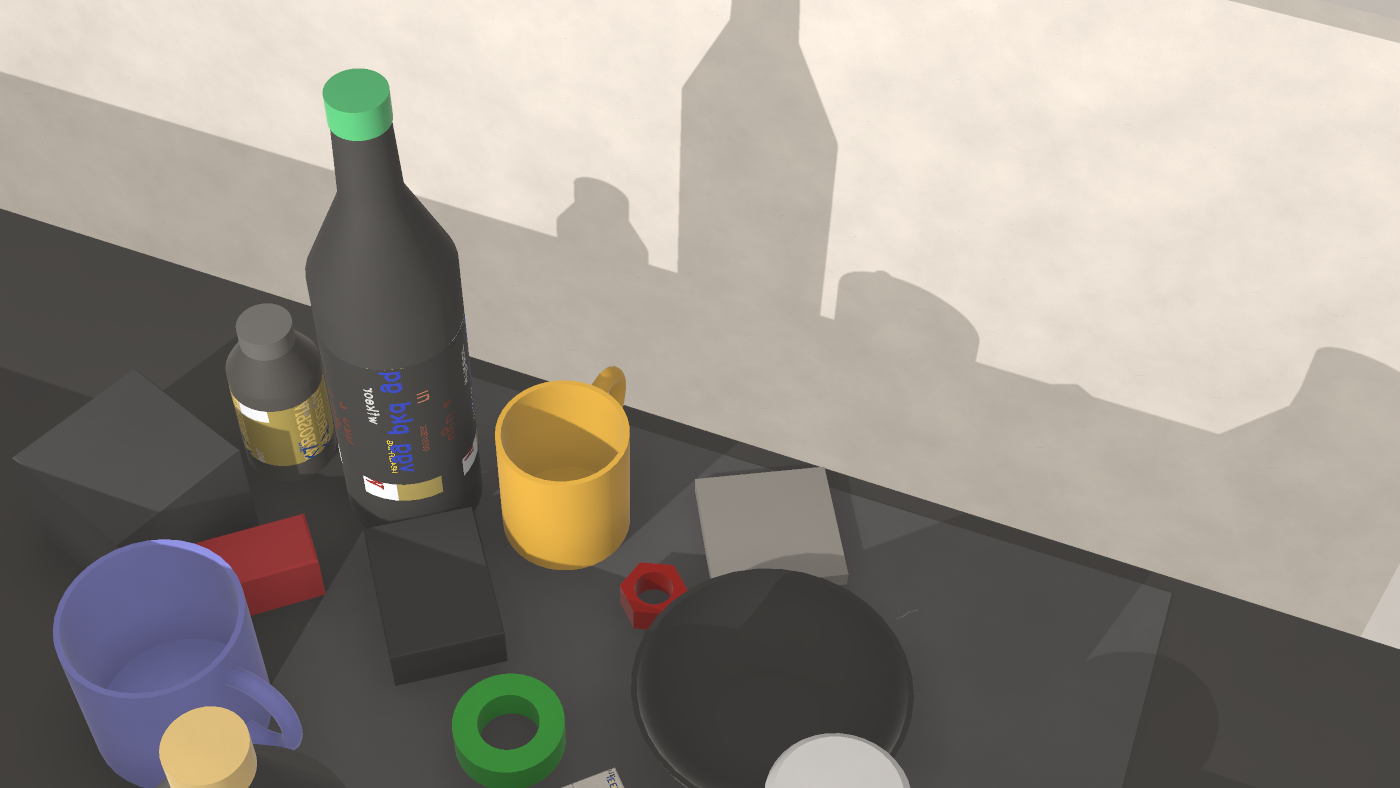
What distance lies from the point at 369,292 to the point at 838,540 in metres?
0.307

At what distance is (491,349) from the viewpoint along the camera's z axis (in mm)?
1598

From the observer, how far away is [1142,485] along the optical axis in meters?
1.425

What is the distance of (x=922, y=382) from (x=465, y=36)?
416mm

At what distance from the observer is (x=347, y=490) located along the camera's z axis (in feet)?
3.572

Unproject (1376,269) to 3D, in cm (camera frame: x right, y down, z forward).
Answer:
(41.9, -7.7, 119.7)

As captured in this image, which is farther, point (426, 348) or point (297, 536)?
point (297, 536)

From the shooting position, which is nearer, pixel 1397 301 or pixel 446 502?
pixel 446 502

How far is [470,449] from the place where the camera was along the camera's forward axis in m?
1.055

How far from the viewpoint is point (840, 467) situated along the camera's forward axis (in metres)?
1.543

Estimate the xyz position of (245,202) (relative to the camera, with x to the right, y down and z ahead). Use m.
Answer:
(-0.370, -0.156, 1.573)

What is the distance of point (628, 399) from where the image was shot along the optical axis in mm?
1579

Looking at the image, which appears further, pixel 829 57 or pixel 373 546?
pixel 829 57

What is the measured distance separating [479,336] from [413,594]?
0.588m

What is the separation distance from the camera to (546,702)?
99.6 centimetres

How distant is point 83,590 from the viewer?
95.6 cm

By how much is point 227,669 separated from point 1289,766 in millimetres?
543
